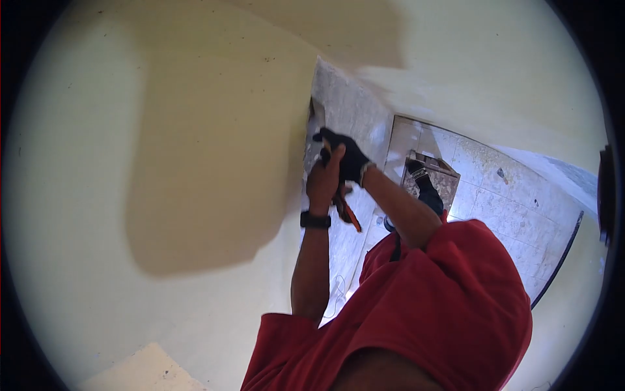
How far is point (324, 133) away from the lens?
0.430m

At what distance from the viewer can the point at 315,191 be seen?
387mm

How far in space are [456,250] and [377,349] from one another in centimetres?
15.2

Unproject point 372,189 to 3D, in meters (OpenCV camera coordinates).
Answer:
(0.128, -0.013, 0.388)

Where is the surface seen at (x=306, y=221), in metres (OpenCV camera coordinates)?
(-0.005, 0.051, 0.391)

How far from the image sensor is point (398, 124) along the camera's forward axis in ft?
5.458

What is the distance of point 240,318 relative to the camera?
46.9 cm

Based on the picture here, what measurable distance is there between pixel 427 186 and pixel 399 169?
908 mm

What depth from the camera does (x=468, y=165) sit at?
145.3cm

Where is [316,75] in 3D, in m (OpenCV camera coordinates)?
(0.019, -0.285, 0.412)

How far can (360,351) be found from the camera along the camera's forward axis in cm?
15.1

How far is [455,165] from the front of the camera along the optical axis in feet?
5.014

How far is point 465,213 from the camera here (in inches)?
60.81

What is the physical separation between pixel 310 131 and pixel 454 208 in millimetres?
1916

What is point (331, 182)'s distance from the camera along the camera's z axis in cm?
38.4
